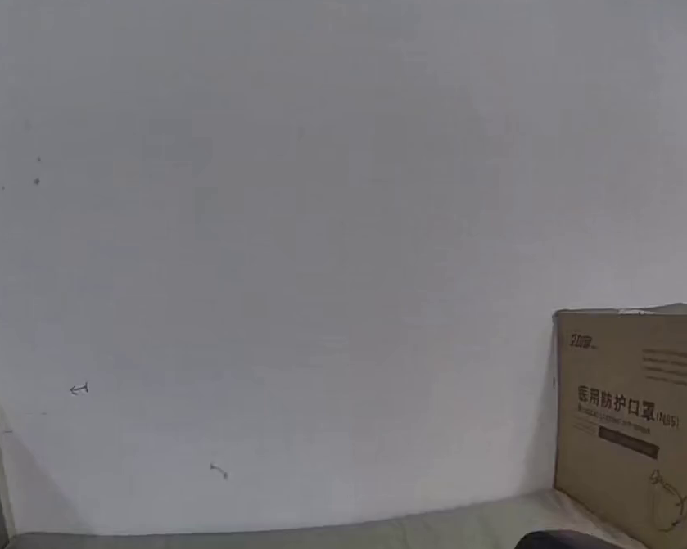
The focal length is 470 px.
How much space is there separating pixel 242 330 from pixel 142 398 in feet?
0.964

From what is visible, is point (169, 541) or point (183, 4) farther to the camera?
point (183, 4)

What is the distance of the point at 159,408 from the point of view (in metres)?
1.005

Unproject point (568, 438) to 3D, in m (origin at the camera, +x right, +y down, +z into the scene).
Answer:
(0.631, 0.423, 1.143)

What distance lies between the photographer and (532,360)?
119.6cm

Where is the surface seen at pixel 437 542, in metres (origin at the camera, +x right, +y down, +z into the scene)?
(0.236, 0.587, 0.924)

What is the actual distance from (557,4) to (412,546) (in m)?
1.647

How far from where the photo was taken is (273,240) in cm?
109.0

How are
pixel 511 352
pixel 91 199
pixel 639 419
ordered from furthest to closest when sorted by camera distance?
pixel 511 352 → pixel 91 199 → pixel 639 419

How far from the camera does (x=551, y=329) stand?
121.3 cm

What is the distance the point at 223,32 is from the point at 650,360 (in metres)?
1.280

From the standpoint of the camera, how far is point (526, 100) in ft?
4.120

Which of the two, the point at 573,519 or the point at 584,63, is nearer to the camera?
the point at 573,519

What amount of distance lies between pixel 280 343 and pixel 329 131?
537 mm

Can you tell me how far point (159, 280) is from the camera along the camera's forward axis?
1032 millimetres

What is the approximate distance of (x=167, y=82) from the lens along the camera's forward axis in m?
1.077

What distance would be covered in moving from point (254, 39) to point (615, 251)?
3.849ft

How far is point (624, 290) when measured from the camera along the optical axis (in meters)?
1.269

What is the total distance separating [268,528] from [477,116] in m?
1.207

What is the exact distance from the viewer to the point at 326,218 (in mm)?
1119

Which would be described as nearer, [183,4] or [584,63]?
[183,4]

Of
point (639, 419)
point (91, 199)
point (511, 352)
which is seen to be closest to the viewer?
point (639, 419)

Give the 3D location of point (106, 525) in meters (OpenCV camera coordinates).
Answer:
(-0.580, 0.638, 0.948)
